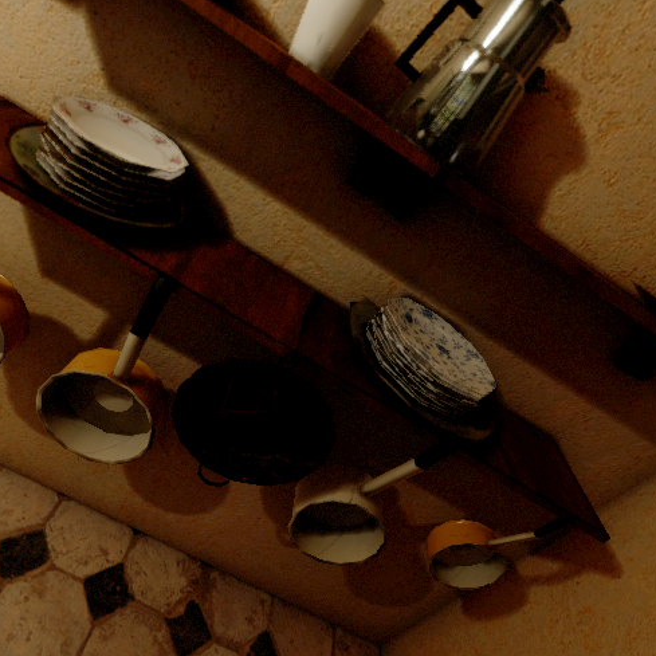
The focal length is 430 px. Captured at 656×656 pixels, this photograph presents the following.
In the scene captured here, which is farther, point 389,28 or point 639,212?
point 639,212

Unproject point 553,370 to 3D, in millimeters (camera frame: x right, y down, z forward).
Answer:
(549, 99, 1112)

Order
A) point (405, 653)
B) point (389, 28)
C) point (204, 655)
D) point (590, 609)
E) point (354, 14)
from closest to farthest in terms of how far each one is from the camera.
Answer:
point (354, 14), point (389, 28), point (590, 609), point (204, 655), point (405, 653)

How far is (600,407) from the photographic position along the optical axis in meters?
1.16

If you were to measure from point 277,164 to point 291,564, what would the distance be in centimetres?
137

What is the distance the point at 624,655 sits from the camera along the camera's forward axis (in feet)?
3.73

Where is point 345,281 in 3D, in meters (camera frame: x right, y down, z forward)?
(0.04, -0.11, 1.01)

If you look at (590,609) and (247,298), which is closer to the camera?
(247,298)

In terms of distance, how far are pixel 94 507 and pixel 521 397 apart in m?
1.42

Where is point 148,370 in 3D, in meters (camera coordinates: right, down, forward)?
(-0.42, 0.10, 0.98)

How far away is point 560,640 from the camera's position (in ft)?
4.17

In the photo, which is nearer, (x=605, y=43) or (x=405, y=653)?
(x=605, y=43)

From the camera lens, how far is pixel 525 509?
4.49 feet

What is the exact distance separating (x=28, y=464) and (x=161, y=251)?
1114mm

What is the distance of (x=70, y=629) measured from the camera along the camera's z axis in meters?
1.25

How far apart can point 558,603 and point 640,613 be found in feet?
0.72

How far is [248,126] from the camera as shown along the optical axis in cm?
84

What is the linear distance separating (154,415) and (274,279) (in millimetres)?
412

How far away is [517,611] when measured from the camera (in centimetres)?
141

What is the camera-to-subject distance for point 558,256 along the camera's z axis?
0.67 m

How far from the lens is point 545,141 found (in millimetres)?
839

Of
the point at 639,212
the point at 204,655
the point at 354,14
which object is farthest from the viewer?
the point at 204,655

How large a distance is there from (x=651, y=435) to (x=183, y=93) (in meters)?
1.40
